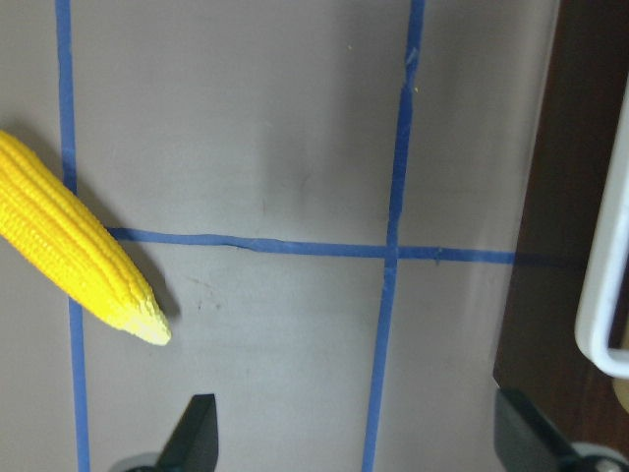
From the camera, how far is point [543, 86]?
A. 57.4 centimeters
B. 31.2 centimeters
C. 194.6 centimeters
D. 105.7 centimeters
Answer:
B. 31.2 centimeters
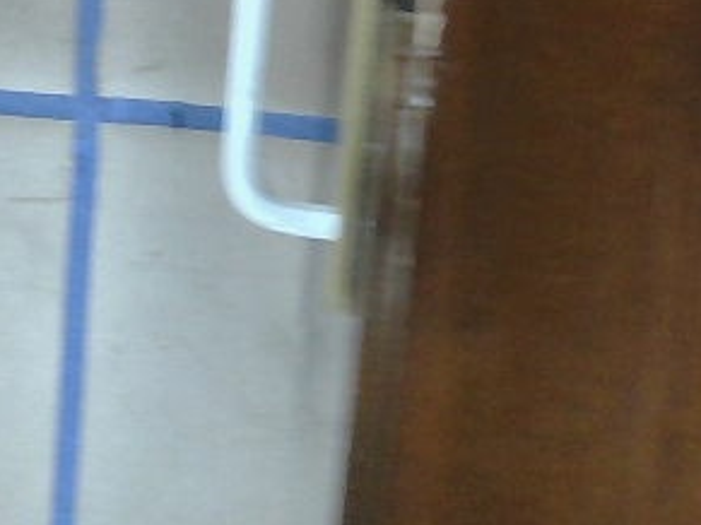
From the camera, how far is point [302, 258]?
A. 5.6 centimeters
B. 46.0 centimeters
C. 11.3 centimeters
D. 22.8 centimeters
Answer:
B. 46.0 centimeters
